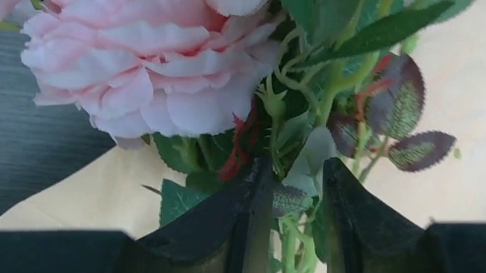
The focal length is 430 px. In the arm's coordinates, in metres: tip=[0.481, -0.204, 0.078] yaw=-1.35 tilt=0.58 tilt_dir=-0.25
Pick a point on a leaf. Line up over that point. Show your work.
Leaf: at (423, 149)
Spot straight below the gripper: (295, 164)
Offset right in the image ≈ 0.060 m
Offset up in the image ≈ -0.009 m (as if seen from straight overhead; perspective puts the point's pixel above the landing spot)
Image right, in the arm's axes = (cos(yaw), sin(yaw)) = (cos(-1.35), sin(-1.35)) = (0.219, -0.976)
Image up, in the arm's axes = (-sin(yaw), cos(yaw)) = (0.976, 0.219)
Move = offset right × image right + offset up × image up = 0.060 × (0.219, -0.976) + (-0.009) × (0.976, 0.219) = (0.004, -0.061) m
Goal = tip + move = (0.481, -0.204) + (0.004, -0.061) = (0.485, -0.265) m
Distance to move = √(0.004² + (-0.061)²) = 0.061 m
Already lined up (within 0.02 m)? 0.061 ≥ 0.02, so no
